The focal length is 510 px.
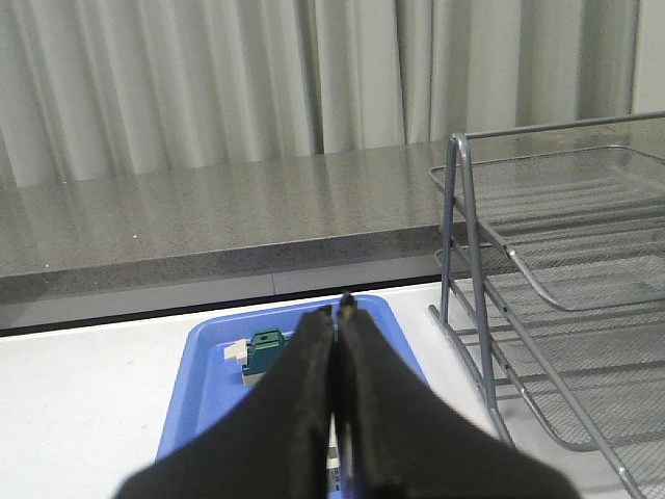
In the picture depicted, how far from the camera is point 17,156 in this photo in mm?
1243

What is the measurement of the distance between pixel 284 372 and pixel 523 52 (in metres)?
1.332

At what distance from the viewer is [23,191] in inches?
48.75

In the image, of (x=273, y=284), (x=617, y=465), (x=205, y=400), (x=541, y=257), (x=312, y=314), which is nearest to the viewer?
(x=312, y=314)

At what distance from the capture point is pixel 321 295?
78.4 centimetres

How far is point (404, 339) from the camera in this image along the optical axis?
58.9 centimetres

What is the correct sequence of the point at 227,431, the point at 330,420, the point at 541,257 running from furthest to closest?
the point at 541,257 → the point at 330,420 → the point at 227,431

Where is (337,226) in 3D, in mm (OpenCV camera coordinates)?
(6, -1, 789)

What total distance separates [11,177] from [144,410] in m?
0.976

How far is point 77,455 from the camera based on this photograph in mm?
516

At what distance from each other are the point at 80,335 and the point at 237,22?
2.516 ft

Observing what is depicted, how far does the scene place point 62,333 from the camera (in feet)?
2.457

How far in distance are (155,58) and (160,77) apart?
0.043 metres

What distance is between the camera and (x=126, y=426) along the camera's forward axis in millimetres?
547

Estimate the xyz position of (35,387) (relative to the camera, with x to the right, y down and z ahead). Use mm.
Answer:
(-365, 197, 630)

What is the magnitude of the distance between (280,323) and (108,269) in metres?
0.266

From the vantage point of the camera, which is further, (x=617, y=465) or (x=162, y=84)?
(x=162, y=84)

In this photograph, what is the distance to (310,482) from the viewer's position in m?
0.064

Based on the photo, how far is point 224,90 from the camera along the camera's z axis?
125.7cm

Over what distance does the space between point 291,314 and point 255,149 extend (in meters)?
0.688

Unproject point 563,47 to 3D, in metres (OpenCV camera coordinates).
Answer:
(0.566, -0.440, 1.263)

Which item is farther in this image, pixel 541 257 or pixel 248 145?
pixel 248 145

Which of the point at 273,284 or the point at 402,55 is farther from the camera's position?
the point at 402,55
